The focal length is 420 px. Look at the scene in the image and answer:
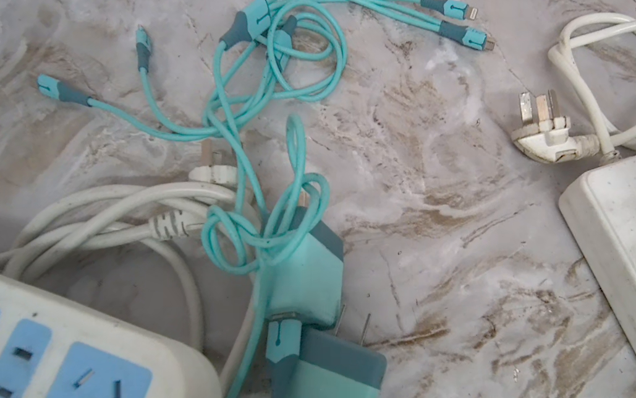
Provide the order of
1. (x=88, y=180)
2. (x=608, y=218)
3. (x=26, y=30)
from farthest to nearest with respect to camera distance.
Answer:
1. (x=26, y=30)
2. (x=88, y=180)
3. (x=608, y=218)

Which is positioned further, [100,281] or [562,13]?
[562,13]

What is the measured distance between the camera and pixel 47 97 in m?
0.273

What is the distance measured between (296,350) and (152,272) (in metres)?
0.097

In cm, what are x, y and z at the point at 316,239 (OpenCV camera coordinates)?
(0.0, 1.8, 18.9)

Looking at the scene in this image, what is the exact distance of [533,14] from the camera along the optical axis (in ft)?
0.998

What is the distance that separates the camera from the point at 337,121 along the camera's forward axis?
0.867ft

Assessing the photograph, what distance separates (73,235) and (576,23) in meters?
0.341

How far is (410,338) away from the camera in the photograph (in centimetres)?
20.3

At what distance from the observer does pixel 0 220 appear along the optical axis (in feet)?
0.784

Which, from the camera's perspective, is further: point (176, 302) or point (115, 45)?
point (115, 45)

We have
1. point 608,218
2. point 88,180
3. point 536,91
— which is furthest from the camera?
point 536,91

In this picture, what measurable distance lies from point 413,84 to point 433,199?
0.259ft

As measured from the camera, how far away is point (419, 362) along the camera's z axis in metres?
0.198

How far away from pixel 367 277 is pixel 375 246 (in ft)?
0.058

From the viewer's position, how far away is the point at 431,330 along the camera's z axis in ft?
0.671

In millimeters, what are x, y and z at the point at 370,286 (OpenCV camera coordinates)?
(29, 44, 216)

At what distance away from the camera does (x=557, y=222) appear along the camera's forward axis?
0.760 feet

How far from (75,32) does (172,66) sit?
2.52 inches

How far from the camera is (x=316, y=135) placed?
259mm

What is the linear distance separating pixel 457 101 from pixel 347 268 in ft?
0.426

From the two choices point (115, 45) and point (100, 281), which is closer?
point (100, 281)

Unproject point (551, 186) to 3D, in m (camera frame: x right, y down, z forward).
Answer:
(0.145, -0.007, 0.242)
